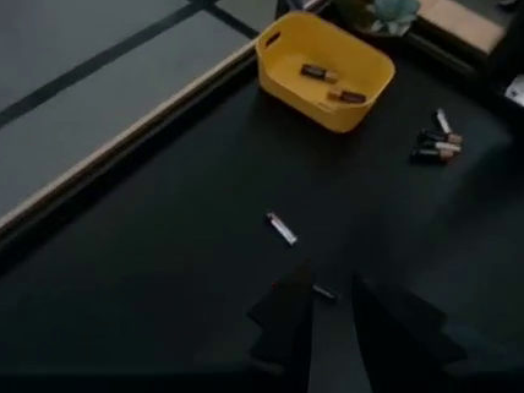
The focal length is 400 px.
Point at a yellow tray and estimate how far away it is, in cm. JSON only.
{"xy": [300, 42], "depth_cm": 50.9}
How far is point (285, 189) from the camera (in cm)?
43.3
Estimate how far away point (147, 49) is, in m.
1.663
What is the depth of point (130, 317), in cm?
34.6
